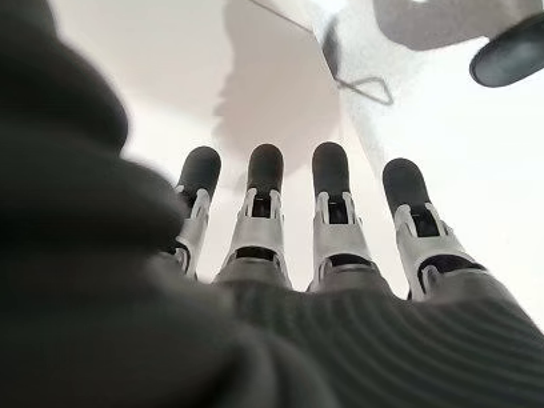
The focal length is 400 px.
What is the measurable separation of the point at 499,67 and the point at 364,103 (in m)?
0.162

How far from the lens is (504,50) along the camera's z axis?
44.7 centimetres

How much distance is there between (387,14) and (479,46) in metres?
0.121

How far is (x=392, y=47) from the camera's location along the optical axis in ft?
1.683

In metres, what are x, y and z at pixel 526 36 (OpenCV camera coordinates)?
(0.285, -0.188, 0.434)

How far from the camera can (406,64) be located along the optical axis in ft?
1.686

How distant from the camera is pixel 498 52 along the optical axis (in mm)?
452

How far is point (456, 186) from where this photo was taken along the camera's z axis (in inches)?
21.08

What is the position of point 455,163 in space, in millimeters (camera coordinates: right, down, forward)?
(242, -55, 529)

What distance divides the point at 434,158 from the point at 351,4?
235 millimetres

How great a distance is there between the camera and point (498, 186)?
522 millimetres

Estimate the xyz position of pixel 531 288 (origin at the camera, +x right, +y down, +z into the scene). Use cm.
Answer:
(34.2, 11.0, 54.6)

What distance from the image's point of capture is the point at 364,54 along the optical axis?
1.722ft

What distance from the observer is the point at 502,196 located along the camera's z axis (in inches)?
20.62

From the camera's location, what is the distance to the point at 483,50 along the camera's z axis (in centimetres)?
46.5

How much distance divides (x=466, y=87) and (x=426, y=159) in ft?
0.341
